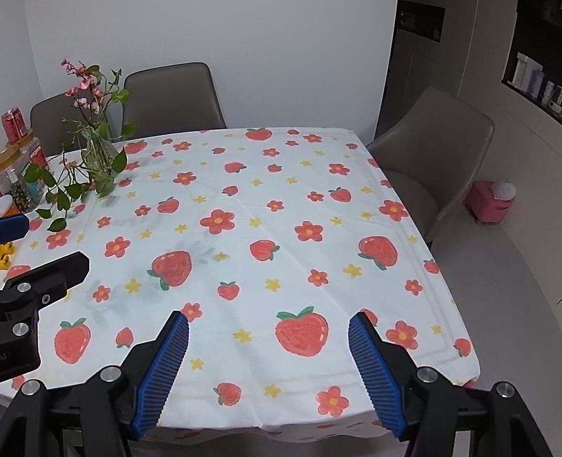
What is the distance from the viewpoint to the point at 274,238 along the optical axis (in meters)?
0.535

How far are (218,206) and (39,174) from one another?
1.518 feet

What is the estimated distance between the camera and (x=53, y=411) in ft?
0.184

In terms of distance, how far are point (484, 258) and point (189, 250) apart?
1.746 m

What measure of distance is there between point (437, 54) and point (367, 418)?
2.965 meters

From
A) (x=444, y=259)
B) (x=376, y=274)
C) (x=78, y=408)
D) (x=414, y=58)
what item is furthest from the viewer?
(x=414, y=58)

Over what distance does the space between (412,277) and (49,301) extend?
1.691ft

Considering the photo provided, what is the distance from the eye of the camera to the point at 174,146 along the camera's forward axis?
0.773m

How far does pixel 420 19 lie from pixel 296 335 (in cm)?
330.1

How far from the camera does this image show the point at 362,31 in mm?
1084

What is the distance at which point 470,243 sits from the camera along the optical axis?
62.22 inches

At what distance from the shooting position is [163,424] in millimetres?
290

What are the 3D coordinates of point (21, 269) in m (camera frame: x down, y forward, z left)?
(0.080, 0.434, 0.552)

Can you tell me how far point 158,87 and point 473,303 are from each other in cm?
184.0

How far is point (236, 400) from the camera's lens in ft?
1.072

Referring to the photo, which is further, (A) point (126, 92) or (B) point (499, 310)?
(B) point (499, 310)

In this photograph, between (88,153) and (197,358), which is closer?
(197,358)

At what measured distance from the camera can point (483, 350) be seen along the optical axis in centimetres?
107.7

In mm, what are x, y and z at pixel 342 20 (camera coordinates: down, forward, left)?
(-925, 1038, -283)

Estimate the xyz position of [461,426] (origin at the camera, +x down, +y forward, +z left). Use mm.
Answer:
(63, 65, -61)

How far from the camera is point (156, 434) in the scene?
31.4 cm

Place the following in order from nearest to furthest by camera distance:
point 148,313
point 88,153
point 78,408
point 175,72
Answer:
point 78,408 → point 148,313 → point 88,153 → point 175,72

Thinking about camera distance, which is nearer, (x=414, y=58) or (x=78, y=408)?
(x=78, y=408)
